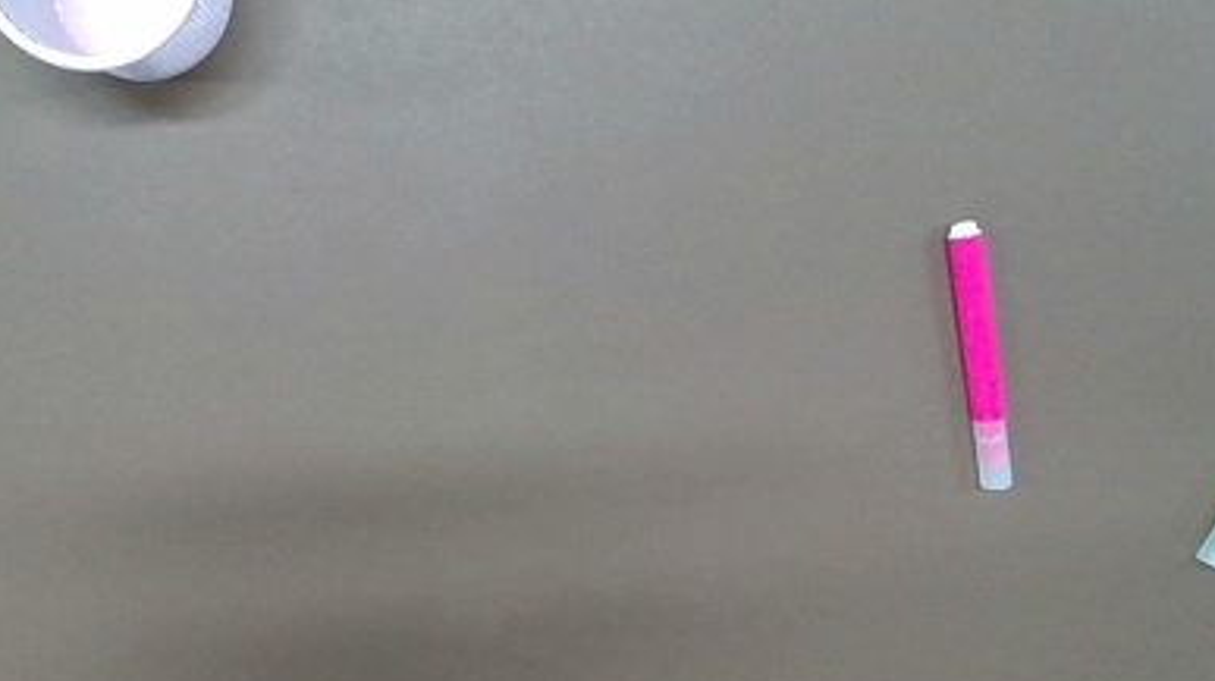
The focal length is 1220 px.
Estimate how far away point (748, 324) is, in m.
0.582
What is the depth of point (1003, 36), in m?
0.558
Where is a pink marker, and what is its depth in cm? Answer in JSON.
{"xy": [962, 243], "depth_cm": 56.9}
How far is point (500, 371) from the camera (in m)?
0.584
